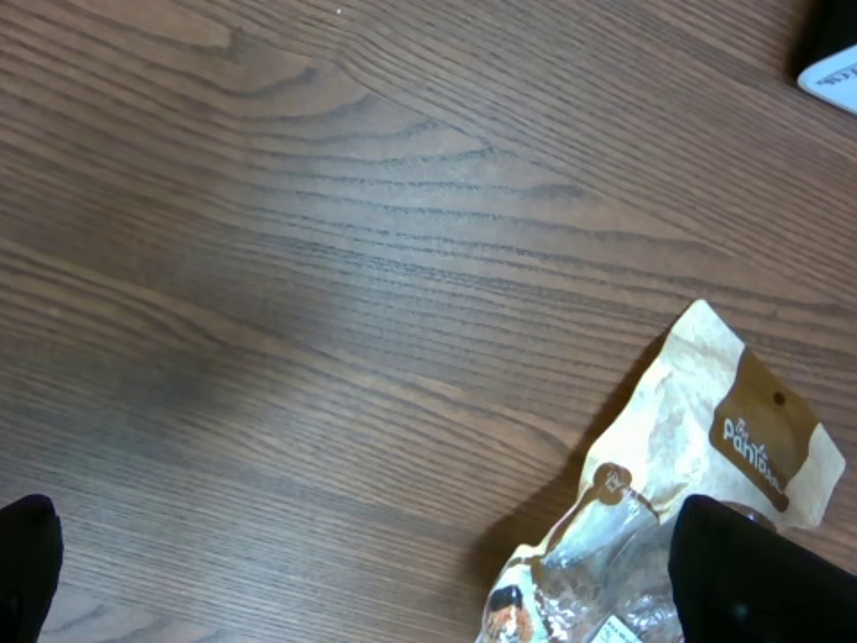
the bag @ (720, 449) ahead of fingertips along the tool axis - 0.198 m
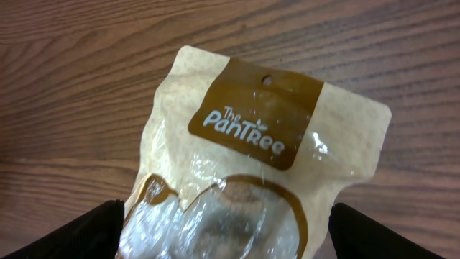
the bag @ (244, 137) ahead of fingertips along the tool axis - 0.053 m
